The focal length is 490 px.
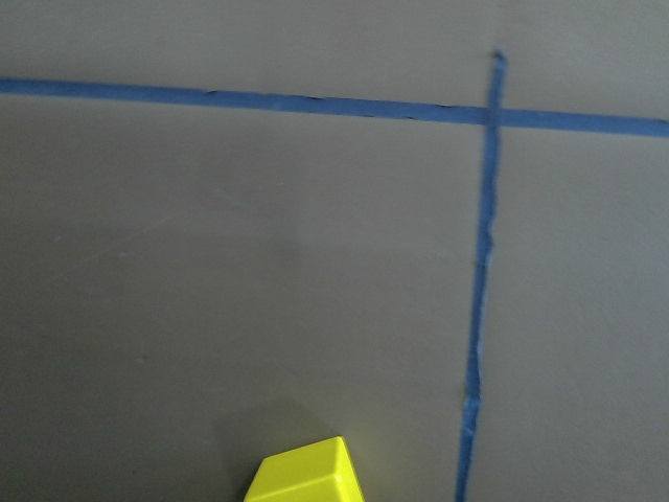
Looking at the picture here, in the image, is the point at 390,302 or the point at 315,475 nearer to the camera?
the point at 315,475

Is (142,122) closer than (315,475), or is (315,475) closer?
(315,475)

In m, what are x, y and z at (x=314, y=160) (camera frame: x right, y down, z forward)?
(-0.012, -0.055, 0.285)

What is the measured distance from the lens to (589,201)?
0.911 ft

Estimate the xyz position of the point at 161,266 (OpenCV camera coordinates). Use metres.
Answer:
(-0.104, 0.007, 0.291)

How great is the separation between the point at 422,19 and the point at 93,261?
0.241 m

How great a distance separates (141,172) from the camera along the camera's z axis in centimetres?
29.0

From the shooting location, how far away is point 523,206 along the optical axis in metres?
0.280

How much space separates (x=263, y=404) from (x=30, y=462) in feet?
0.490

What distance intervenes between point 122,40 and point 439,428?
11.67 inches

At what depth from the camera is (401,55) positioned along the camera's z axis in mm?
281

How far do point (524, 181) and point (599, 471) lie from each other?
173 millimetres

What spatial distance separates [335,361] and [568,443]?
0.469ft

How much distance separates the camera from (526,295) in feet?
0.921

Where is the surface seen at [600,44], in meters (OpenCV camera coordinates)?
(0.151, -0.119, 0.275)

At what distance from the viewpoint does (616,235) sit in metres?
0.277

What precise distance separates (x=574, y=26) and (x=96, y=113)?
0.283 metres

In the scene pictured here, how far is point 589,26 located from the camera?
10.84 inches

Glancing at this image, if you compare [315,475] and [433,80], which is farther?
[433,80]

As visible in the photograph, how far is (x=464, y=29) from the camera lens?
0.279 meters

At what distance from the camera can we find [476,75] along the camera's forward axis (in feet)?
0.916
